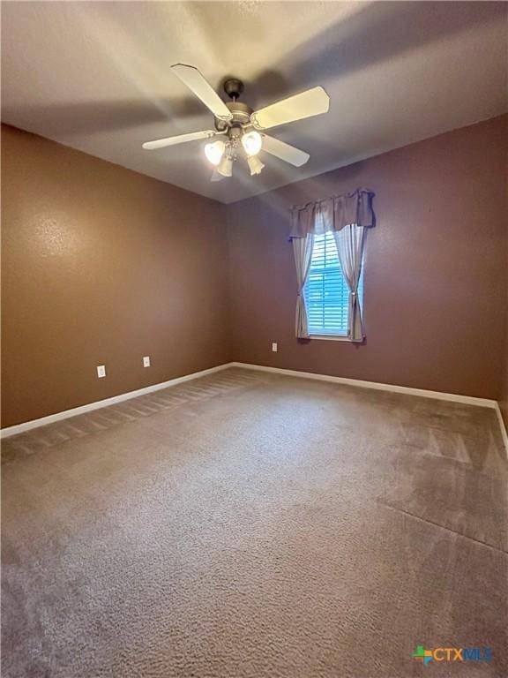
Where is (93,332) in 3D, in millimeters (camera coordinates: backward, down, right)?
(-3027, -71, -1714)

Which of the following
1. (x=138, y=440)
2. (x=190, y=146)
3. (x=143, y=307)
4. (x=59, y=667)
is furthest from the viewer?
(x=143, y=307)

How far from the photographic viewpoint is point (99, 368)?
3080 mm

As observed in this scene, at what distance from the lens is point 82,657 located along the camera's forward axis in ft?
2.90

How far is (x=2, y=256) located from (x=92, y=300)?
2.59 feet

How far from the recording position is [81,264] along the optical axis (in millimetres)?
2883

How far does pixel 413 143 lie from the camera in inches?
111

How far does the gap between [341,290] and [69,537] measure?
3294 millimetres

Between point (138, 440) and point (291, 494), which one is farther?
point (138, 440)

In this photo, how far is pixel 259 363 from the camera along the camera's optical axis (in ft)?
14.4

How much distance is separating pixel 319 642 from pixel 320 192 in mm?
3861

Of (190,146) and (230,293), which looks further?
(230,293)

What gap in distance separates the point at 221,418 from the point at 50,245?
2.29 metres

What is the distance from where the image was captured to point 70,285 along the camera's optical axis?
2.82m

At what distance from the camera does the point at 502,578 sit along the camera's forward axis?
1.09m

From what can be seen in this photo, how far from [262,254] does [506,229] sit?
2.67 m

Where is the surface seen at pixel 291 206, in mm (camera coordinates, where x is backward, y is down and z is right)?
(-3734, -1753, 495)

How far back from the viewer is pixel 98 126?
241 cm

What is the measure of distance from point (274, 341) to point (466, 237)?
8.11 ft

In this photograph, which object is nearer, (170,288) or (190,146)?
(190,146)

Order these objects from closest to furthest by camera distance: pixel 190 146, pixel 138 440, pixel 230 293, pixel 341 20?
pixel 341 20
pixel 138 440
pixel 190 146
pixel 230 293

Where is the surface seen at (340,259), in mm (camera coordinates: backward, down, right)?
(-3354, -936, 1031)

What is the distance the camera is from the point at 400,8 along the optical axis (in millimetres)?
1502
